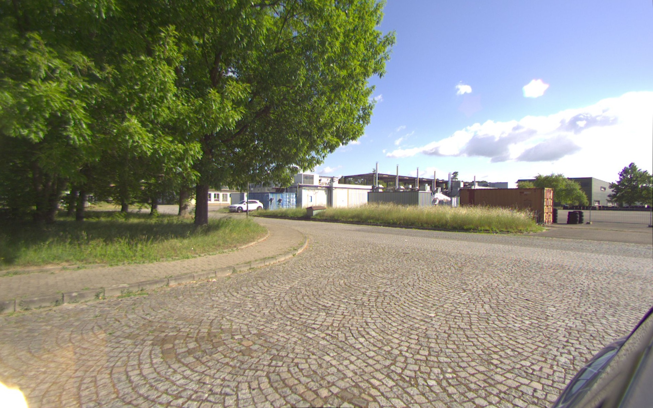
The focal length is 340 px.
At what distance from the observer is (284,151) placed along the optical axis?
32.0ft

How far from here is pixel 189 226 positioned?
42.0ft

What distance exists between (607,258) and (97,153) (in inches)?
497

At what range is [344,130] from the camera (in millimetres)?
11486

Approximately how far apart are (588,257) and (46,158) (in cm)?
1296

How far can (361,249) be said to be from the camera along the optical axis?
10839 millimetres

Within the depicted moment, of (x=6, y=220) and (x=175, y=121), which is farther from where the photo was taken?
(x=6, y=220)

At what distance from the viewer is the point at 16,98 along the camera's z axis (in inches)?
203

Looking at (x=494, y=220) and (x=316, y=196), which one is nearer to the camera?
(x=494, y=220)

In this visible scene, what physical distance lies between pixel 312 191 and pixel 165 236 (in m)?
42.1

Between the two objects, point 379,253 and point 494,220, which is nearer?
point 379,253

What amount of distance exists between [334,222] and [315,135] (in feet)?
50.0

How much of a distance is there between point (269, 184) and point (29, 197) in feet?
27.7

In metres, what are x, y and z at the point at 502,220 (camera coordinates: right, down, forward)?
(10.56, 1.12, 19.72)

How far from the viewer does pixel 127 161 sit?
8248mm

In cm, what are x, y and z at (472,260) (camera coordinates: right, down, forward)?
(388, 150, 870)

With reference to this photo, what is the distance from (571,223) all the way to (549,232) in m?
9.39

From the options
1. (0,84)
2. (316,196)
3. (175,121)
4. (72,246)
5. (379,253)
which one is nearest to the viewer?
(0,84)

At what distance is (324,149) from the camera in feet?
42.9

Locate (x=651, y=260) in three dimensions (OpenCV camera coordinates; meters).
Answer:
(8.66, 1.54, 8.88)

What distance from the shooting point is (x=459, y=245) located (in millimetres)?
11764

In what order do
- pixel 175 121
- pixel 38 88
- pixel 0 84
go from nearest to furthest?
pixel 38 88
pixel 0 84
pixel 175 121

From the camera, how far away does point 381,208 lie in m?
25.5
